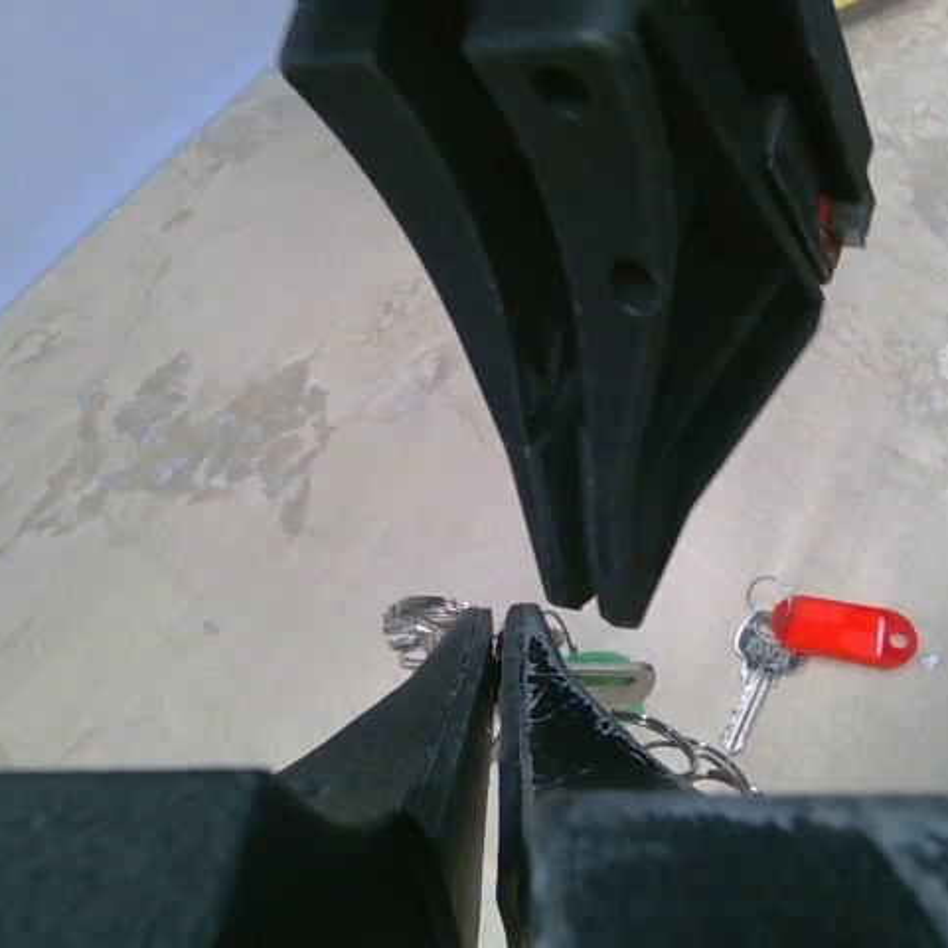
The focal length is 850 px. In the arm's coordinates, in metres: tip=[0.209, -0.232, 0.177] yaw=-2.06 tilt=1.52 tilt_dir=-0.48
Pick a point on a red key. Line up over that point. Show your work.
Red key: pixel (822, 627)
Where the gripper would land: (656, 870)
Error right in the picture ≈ 0.066 m
Error up in the picture ≈ 0.074 m
Picture right, in the arm's axes = (cos(yaw), sin(yaw)) = (cos(-2.06), sin(-2.06)) = (-0.470, -0.883)
Picture up, in the arm's axes = (-sin(yaw), cos(yaw)) = (0.883, -0.470)
Move = error right × picture right + error up × picture up = 0.066 × (-0.470, -0.883) + 0.074 × (0.883, -0.470) = (0.034, -0.093) m
Target = tip + move = (0.209, -0.232) + (0.034, -0.093) = (0.243, -0.325) m
Length of the move = √(0.034² + (-0.093)²) = 0.099 m
Lined up before moving (within 0.02 m)? 0.099 ≥ 0.02, so no
